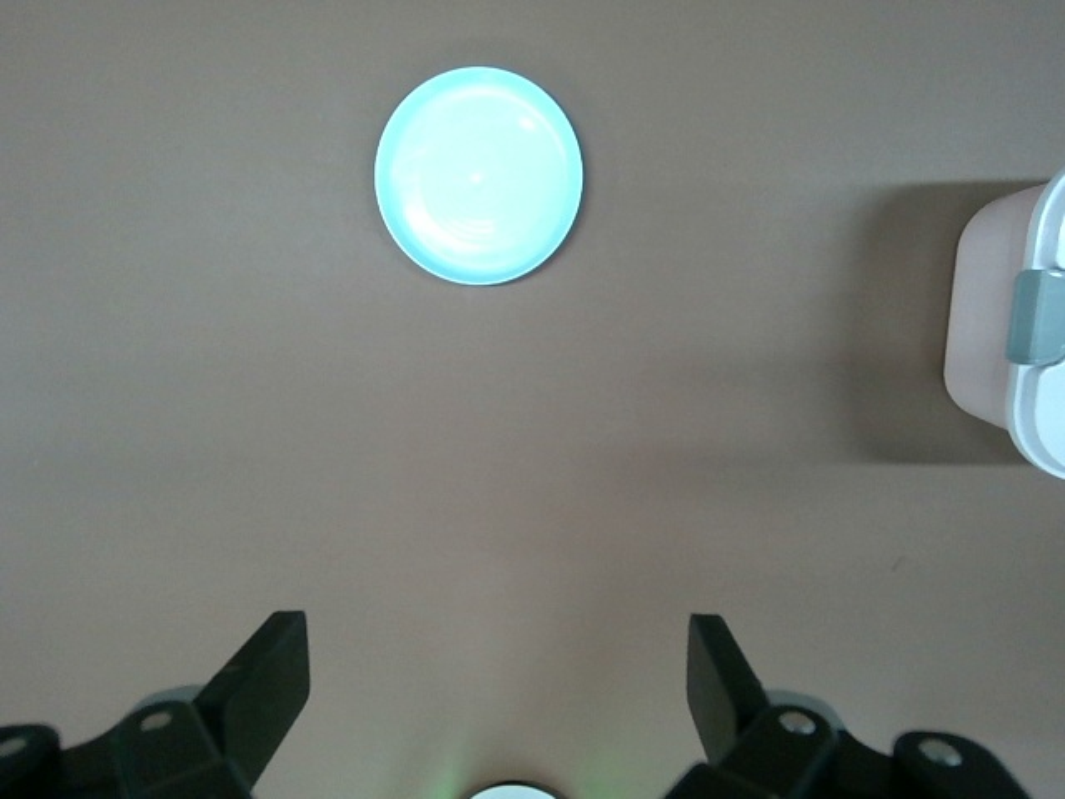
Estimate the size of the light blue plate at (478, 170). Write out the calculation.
True size ≈ 18.5 cm
Edges: (478, 67), (478, 283)
Apparent size = 283 − 67 = 216 px
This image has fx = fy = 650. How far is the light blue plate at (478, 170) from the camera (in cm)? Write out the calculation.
Distance = focal length × true size ÷ apparent size = 650 × 18.5 ÷ 216 = 55.7 cm
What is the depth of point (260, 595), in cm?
67.3
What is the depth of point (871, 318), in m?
0.59
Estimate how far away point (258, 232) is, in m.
0.60
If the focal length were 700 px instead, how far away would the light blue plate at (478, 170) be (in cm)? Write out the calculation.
Distance = focal length × true size ÷ apparent size = 700 × 18.5 ÷ 216 = 60.0 cm
